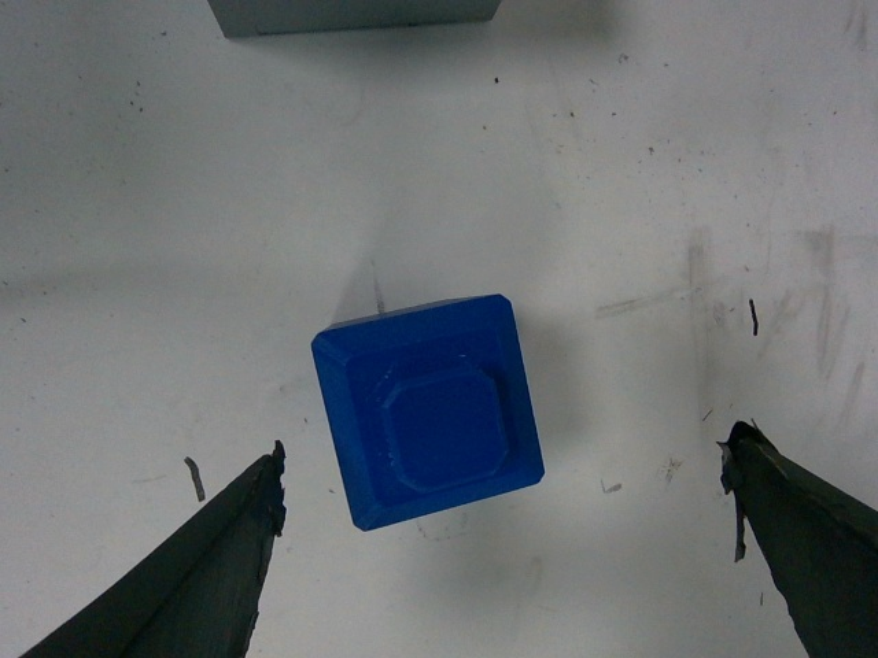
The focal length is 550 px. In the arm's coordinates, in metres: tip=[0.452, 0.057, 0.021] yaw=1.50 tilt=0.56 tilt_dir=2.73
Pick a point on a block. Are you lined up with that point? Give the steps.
Block: pixel (421, 383)
Going straight down, the gripper lands at: (473, 450)
Offset right in the picture ≈ -0.010 m
Offset up in the picture ≈ 0.013 m
Picture right, in the arm's axes = (cos(yaw), sin(yaw)) = (cos(1.50), sin(1.50)) = (0.071, 0.997)
Picture up, in the arm's axes = (-sin(yaw), cos(yaw)) = (-0.997, 0.071)
Move = offset right · picture right + offset up · picture up = -0.010 · (0.071, 0.997) + 0.013 · (-0.997, 0.071) = (-0.014, -0.009) m
Target = tip + move = (0.452, 0.057) + (-0.014, -0.009) = (0.438, 0.048) m
Distance to move = √((-0.014)² + (-0.009)²) = 0.017 m
Lined up (within 0.02 m)? 0.017 < 0.02, so yes
